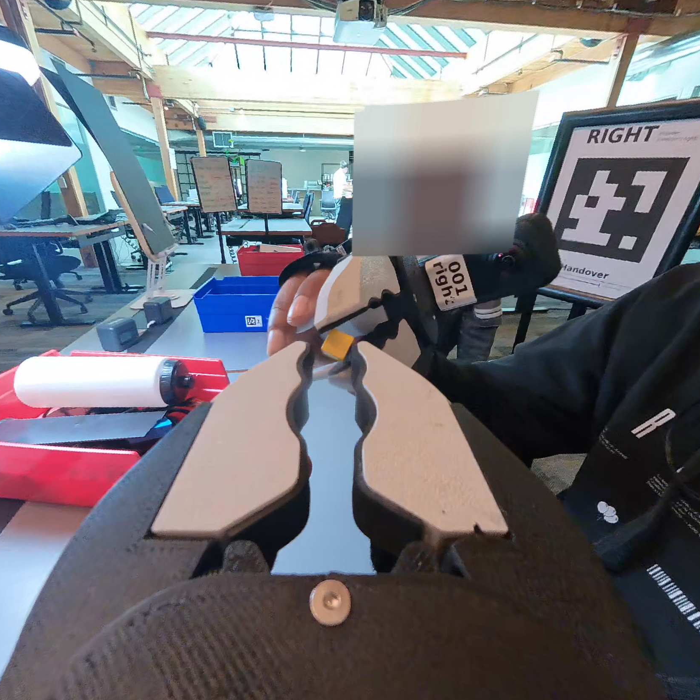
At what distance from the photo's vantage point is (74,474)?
0.340m

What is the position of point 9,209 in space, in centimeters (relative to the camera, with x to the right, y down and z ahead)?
(-49.2, -20.0, 47.8)

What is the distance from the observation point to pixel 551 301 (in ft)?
11.953

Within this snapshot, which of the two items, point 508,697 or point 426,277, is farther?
point 426,277

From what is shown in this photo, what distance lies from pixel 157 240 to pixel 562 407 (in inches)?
43.30

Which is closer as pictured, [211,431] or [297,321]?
[211,431]

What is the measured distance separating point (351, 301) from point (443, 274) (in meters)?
0.131

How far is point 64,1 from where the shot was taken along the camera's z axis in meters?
3.979

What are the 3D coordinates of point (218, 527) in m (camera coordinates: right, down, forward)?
(-0.025, 0.033, 0.060)

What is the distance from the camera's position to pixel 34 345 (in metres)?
2.432

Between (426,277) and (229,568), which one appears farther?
(426,277)

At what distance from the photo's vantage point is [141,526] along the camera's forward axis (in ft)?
0.195

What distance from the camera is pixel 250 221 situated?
3.514m

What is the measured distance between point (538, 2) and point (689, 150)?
18.498 feet

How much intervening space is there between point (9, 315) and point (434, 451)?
4.247 metres

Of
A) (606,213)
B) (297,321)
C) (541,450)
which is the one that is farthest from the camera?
(606,213)

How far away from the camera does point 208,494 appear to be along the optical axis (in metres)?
0.066

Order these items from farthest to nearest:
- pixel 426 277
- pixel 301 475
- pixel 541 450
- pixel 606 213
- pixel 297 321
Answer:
1. pixel 606 213
2. pixel 541 450
3. pixel 426 277
4. pixel 297 321
5. pixel 301 475

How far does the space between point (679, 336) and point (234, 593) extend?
1.331 feet

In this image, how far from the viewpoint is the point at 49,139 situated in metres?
0.350

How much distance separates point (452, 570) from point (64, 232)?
11.115 feet

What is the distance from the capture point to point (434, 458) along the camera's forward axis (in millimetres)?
78

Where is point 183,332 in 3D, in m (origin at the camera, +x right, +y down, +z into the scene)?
(-0.438, -0.042, 0.871)
